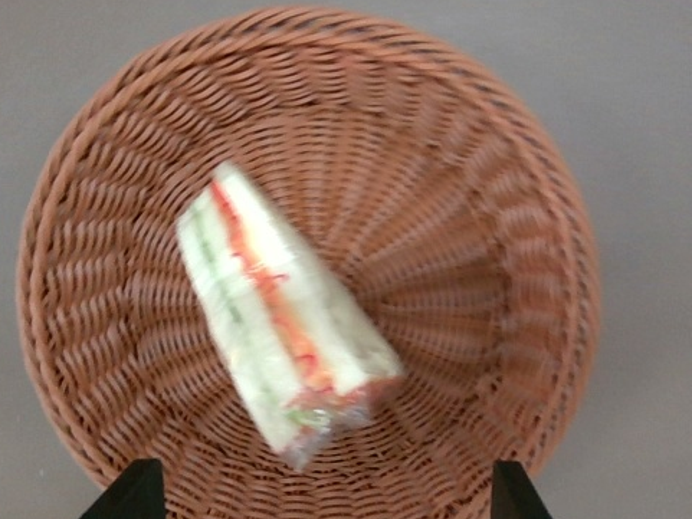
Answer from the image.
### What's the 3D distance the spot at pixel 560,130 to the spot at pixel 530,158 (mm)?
72 mm

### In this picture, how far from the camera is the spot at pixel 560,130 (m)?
0.32 m

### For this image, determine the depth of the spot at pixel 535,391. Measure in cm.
29 cm

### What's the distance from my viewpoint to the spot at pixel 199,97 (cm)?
29 cm

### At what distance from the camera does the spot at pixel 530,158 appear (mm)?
262 mm

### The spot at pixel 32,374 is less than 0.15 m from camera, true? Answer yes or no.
no

